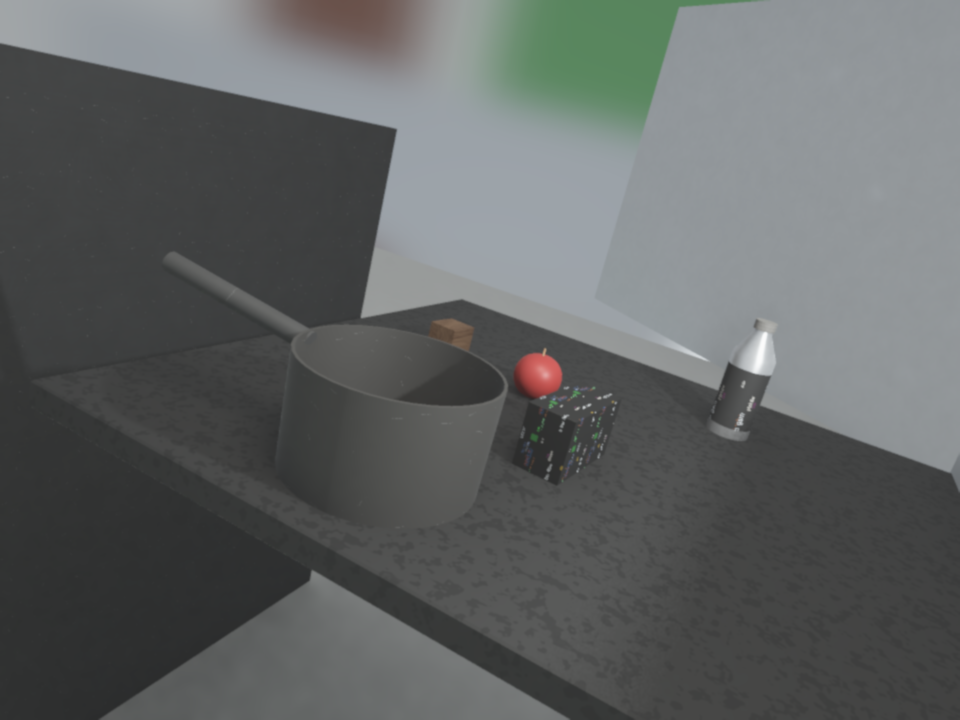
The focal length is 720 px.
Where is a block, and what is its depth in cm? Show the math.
Position in the image: (452, 332)
Endpoints: (431, 324), (470, 338)
Size in pixels = sqrt((470 - 431)**2 + (338 - 324)**2) = 41 px
Physical size ~ 6.3 cm
Depth = focal length * physical size / size in pixels = 720 * 6.3 / 41 = 110.6 cm
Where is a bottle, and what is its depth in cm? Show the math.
Position in the image: (744, 383)
Endpoints: (724, 436), (767, 320)
Size in pixels = sqrt((767 - 724)**2 + (436 - 320)**2) = 124 px
Physical size ~ 17.6 cm
Depth = focal length * physical size / size in pixels = 720 * 17.6 / 124 = 102.2 cm
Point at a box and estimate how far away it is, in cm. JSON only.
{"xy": [565, 431], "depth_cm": 73.9}
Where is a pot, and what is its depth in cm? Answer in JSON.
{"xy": [366, 433], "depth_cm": 57.2}
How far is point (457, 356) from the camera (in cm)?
74.0
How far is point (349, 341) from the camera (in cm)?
72.9
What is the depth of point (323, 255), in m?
1.425
